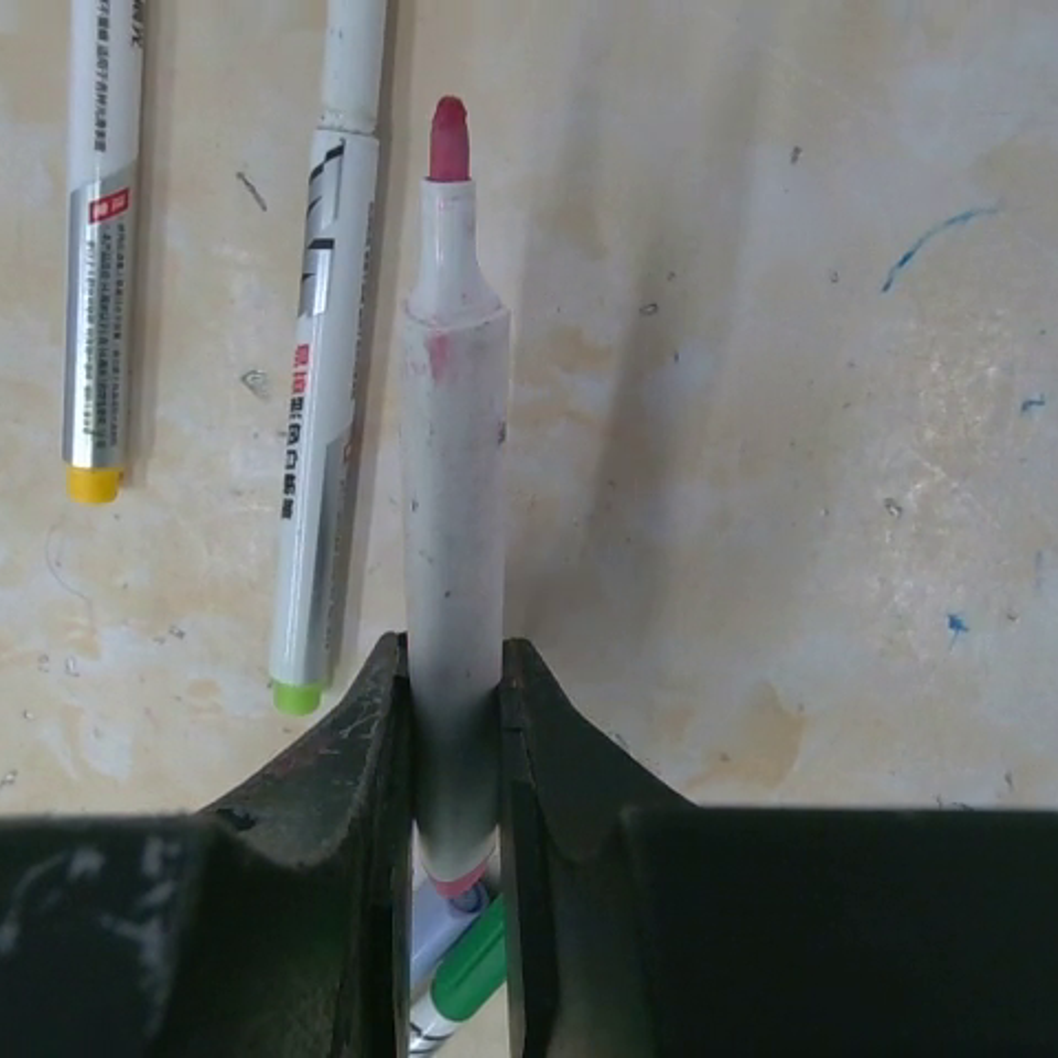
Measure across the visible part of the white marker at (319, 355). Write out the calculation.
Actual span: about 1.0 cm
Endpoints: (293, 353), (357, 358)
Span in the image = sqrt((357 - 293)^2 + (358 - 353)^2) = 64 px
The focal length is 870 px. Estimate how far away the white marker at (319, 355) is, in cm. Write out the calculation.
Depth = focal length * actual span / span in the image = 870 * 1.0 / 64 = 13.6 cm
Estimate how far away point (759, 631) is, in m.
0.14
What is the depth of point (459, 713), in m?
0.11
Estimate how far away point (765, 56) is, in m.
0.12
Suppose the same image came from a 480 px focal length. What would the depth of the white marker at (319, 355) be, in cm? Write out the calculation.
Depth = focal length * actual span / span in the image = 480 * 1.0 / 64 = 7.5 cm
